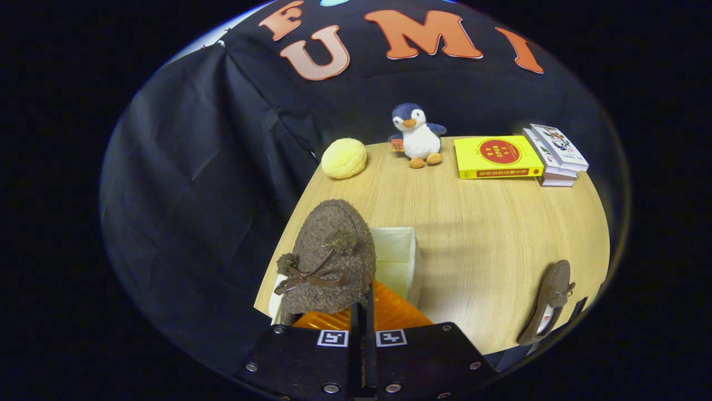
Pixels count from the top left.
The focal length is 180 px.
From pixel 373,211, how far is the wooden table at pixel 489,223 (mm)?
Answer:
309
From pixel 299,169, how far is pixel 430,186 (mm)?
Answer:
810
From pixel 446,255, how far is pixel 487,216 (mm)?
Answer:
152
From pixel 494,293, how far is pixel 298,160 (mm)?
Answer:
1113
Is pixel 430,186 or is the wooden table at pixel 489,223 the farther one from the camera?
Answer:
pixel 430,186
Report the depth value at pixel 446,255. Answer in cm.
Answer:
35.3
